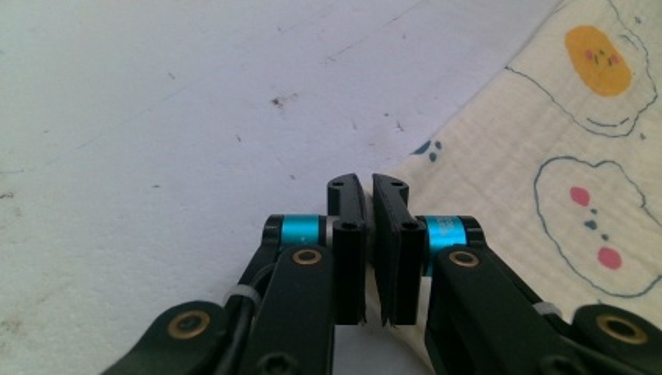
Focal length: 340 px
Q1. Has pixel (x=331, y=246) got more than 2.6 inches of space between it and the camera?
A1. Yes

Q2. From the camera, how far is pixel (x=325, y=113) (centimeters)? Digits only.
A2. 16.0

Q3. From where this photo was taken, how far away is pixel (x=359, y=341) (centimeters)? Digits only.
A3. 10.8

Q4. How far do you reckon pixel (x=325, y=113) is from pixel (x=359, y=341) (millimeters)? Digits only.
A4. 100

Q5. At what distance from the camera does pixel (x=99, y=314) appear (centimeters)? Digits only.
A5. 11.0

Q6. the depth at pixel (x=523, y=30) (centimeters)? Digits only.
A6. 20.0

